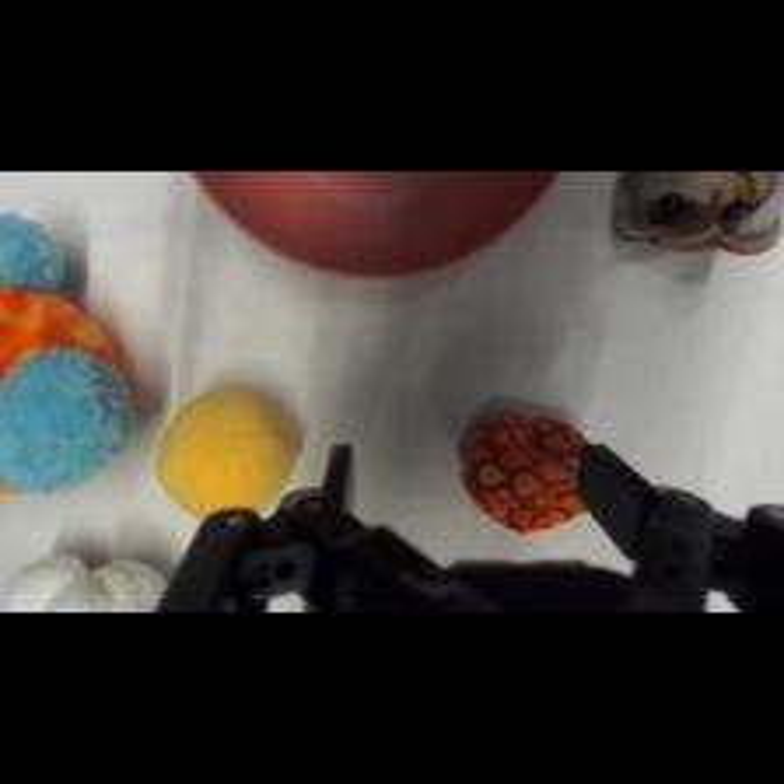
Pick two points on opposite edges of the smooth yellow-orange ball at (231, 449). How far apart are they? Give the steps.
True size ≈ 6.3 cm
Edge pixels: (186, 510), (268, 400)
Size in the image = √((268 - 186)² + (510 - 400)²) = 137 px
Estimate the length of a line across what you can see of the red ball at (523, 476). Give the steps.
True size ≈ 5.9 cm
Edge pixels: (523, 418), (523, 533)
Size in the image = 533 - 418 = 115 px
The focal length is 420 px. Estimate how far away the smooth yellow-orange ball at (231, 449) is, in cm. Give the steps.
Depth = focal length · true size / size in the image = 420 · 6.3 / 137 = 19.3 cm
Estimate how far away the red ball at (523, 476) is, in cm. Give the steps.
Depth = focal length · true size / size in the image = 420 · 5.9 / 115 = 21.5 cm
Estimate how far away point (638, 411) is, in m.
0.251
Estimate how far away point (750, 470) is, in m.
0.260
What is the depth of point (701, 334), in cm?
24.4
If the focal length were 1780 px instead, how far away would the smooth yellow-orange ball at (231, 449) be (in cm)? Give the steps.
Depth = focal length · true size / size in the image = 1780 · 6.3 / 137 = 81.9 cm
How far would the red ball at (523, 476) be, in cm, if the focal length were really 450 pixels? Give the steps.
Depth = focal length · true size / size in the image = 450 · 5.9 / 115 = 23.1 cm
